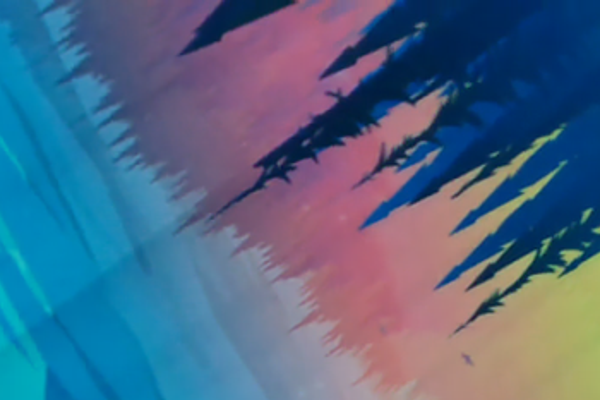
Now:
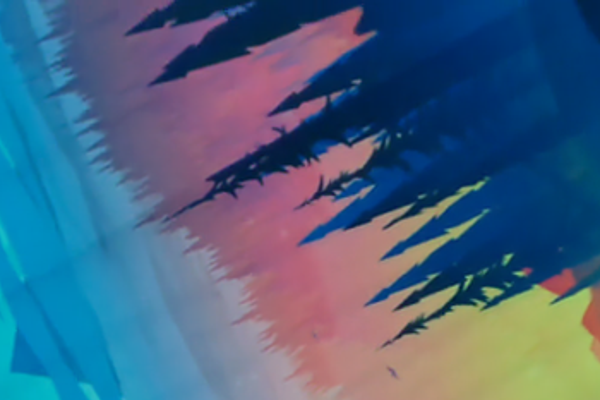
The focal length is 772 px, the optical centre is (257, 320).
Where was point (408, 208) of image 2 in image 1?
[480, 170]
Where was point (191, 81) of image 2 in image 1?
[227, 45]
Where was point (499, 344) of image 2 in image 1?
[578, 312]
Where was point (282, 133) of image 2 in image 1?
[337, 97]
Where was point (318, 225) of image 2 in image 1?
[380, 203]
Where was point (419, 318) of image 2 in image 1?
[494, 295]
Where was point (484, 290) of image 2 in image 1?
[562, 254]
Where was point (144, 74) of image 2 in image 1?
[172, 42]
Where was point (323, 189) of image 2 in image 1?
[385, 160]
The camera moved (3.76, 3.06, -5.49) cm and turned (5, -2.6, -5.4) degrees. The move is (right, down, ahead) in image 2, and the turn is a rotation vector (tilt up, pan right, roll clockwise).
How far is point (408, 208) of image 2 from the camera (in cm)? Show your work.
Match in image 1: (480, 170)
Lens distortion: small
Without the rotation = (480, 170) rotated by (-5, 2.6, 5.4) degrees = (526, 260)
Disparity in x = 526 - 408 = 118 px
Pixels from centre = 526 - 257 = 269 px
Depth = (focal length * move right - pixels from centre * move ahead) / disparity = (772 * 3.76 - 269 * (-5.49)) / 118 = (2902.72 - (-1476.81)) / 118 = 4379.53 / 118 = 37.1 cm
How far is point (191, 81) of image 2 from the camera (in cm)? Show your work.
Match in image 1: (227, 45)
Lens distortion: small
Without the rotation = (227, 45) rotated by (-5, 2.6, 5.4) degrees = (285, 119)
Disparity in x = 285 - 191 = 94 px
Pixels from centre = 285 - 257 = 28 px
Depth = (focal length * move right - pixels from centre * move ahead) / disparity = (772 * 3.76 - 28 * (-5.49)) / 94 = (2902.72 - (-153.72)) / 94 = 3056.44 / 94 = 32.5 cm
